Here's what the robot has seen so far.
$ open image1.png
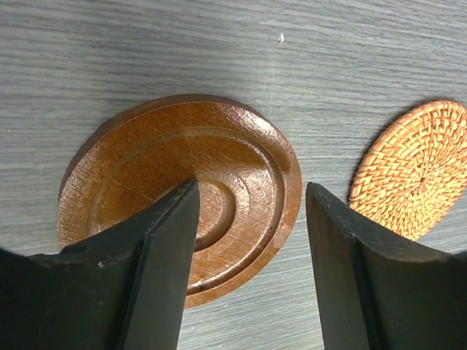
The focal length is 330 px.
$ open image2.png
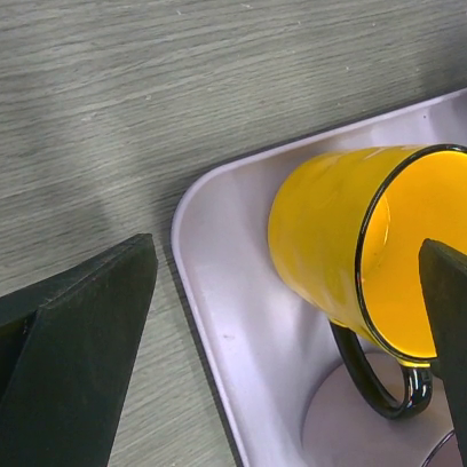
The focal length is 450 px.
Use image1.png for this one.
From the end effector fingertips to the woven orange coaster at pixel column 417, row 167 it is 4.6 inches.
